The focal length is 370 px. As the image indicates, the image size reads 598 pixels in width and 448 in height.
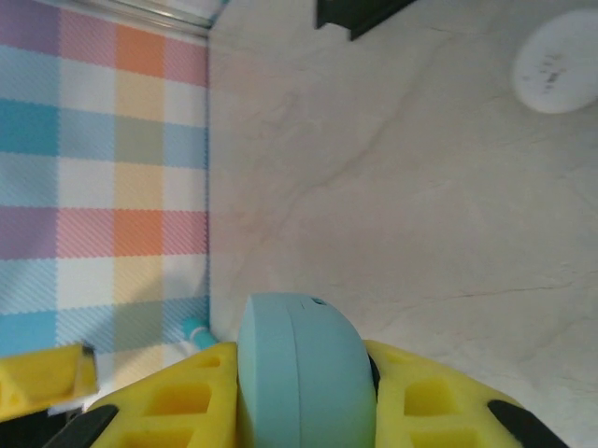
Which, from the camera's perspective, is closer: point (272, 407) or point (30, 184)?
point (272, 407)

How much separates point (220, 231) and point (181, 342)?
0.252 metres

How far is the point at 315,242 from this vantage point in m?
0.401

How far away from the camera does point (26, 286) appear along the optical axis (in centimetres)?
60.0

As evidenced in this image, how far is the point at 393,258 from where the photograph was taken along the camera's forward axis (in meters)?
0.304

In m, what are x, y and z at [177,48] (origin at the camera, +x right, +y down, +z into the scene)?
(-0.239, -0.364, 0.747)

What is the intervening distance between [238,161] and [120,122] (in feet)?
0.901

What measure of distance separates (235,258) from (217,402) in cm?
53.0

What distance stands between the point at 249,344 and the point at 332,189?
31.2 centimetres

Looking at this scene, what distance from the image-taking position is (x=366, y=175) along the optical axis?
1.090 ft

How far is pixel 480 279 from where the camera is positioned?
9.39 inches

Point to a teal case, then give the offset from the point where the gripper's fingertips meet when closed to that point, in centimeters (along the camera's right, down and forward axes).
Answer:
(296, 344), offset (-0.1, -1.2, -2.2)

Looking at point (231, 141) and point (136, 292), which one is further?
point (136, 292)

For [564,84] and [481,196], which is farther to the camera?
[481,196]

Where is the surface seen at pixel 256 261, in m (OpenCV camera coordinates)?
(-0.054, 0.052, 0.523)

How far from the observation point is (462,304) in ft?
0.819

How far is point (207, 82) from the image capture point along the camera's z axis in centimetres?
77.7

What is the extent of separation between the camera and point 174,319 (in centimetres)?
72.2

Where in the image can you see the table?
(374, 234)
